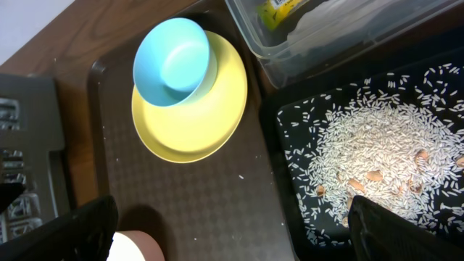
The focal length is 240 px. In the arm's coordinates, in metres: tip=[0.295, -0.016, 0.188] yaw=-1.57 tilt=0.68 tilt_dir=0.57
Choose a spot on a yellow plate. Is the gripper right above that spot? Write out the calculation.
Yellow plate: pixel (184, 131)
Where the gripper would land: (297, 179)
Error right in the image ≈ -0.152 m
Error up in the image ≈ 0.061 m
Image right, in the arm's axes = (cos(yaw), sin(yaw)) = (cos(-1.57), sin(-1.57)) = (0.001, -1.000)
Image up, in the arm's axes = (-sin(yaw), cos(yaw)) = (1.000, 0.001)
Move = error right * image right + error up * image up = -0.152 * (0.001, -1.000) + 0.061 * (1.000, 0.001) = (0.061, 0.152) m
New position = tip + move = (0.295, -0.016) + (0.061, 0.152) = (0.356, 0.136) m
Length of the move = sqrt(0.061^2 + 0.152^2) = 0.164 m
Lined up (within 0.02 m)? 0.164 >= 0.02, so no
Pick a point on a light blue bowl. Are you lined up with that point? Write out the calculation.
Light blue bowl: pixel (175, 62)
Where the gripper would land: (297, 179)
Error right in the image ≈ -0.170 m
Error up in the image ≈ 0.165 m
Image right, in the arm's axes = (cos(yaw), sin(yaw)) = (cos(-1.57), sin(-1.57)) = (0.001, -1.000)
Image up, in the arm's axes = (-sin(yaw), cos(yaw)) = (1.000, 0.001)
Move = error right * image right + error up * image up = -0.170 * (0.001, -1.000) + 0.165 * (1.000, 0.001) = (0.165, 0.170) m
New position = tip + move = (0.295, -0.016) + (0.165, 0.170) = (0.460, 0.154) m
Length of the move = sqrt(0.165^2 + 0.170^2) = 0.237 m
Lined up (within 0.02 m)? 0.237 >= 0.02, so no
